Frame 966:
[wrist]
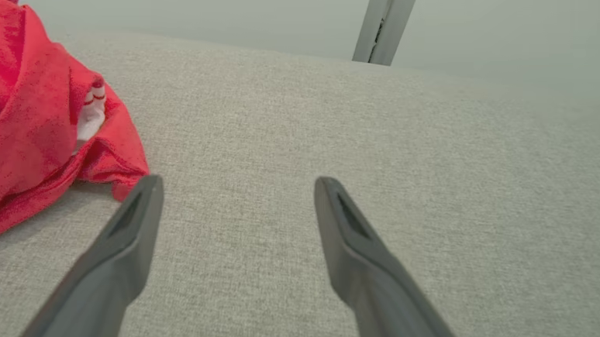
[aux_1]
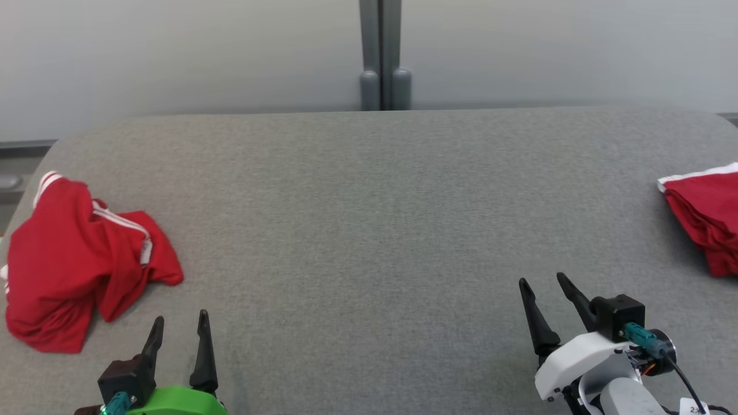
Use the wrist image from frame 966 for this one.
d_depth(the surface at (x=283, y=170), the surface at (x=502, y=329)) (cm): 5.2
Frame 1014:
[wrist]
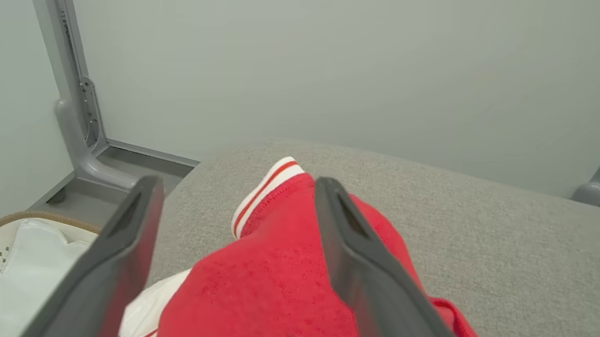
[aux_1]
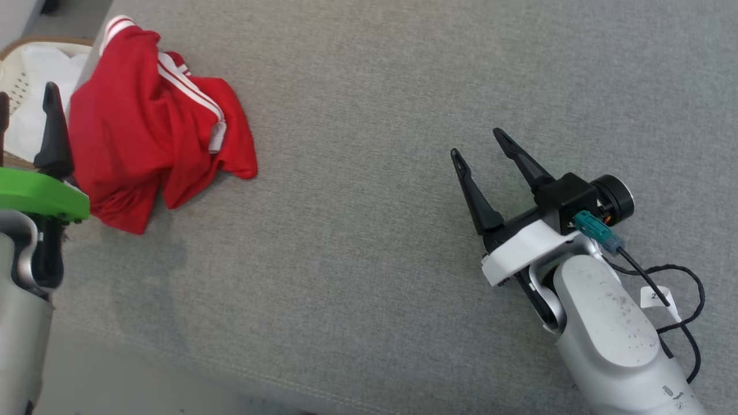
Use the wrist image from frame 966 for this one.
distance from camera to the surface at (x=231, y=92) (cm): 32.1
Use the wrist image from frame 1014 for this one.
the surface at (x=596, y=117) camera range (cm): 61.6
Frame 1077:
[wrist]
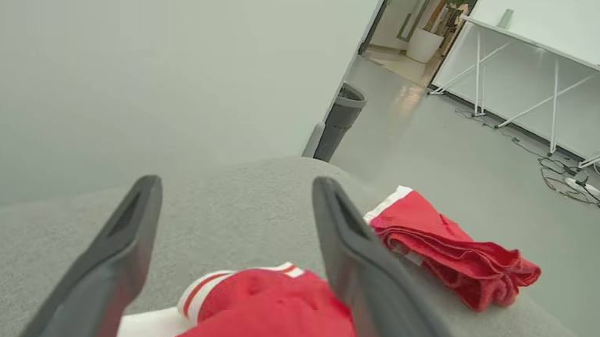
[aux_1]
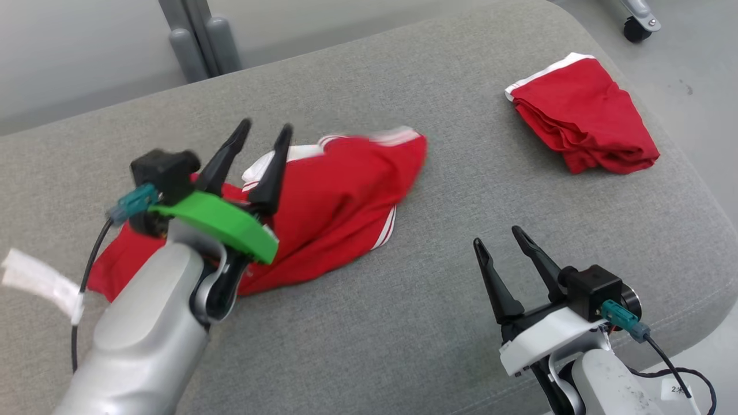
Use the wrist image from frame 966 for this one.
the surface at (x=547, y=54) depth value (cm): 78.0
